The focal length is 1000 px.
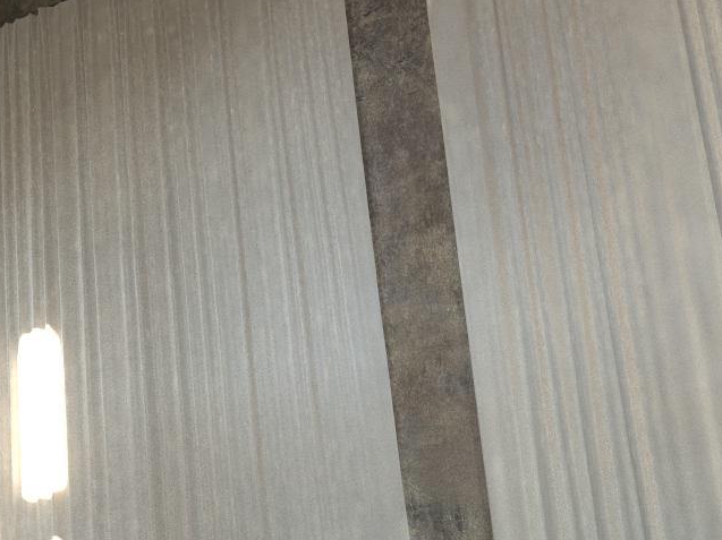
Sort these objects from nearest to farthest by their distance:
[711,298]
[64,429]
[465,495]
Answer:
[711,298]
[465,495]
[64,429]

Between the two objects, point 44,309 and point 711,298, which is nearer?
point 711,298

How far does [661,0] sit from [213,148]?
5.17 meters

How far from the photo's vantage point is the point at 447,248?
10.3 meters

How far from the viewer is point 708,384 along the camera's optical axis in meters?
8.71

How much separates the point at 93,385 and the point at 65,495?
51.8 inches

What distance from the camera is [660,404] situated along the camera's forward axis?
29.1ft

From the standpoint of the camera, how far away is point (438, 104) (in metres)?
10.8

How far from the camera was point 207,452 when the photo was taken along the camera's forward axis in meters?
10.8

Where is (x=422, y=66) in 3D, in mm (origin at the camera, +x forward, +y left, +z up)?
(10950, -669, 2194)

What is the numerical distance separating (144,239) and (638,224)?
577 centimetres

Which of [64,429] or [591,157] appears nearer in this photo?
[591,157]

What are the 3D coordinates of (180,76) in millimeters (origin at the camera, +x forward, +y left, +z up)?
(12193, 2126, 2283)

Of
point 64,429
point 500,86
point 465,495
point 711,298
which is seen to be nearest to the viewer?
point 711,298

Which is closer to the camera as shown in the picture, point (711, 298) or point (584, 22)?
point (711, 298)

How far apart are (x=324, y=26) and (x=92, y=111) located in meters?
3.23

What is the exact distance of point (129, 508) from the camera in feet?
36.5

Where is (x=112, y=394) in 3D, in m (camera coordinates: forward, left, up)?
(11.57, 2.85, -1.44)

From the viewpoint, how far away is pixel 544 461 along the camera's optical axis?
914 cm

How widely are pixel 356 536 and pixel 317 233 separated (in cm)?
325

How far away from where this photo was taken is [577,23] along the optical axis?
1008 cm

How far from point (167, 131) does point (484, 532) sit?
6047 millimetres

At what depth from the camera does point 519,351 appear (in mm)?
9610
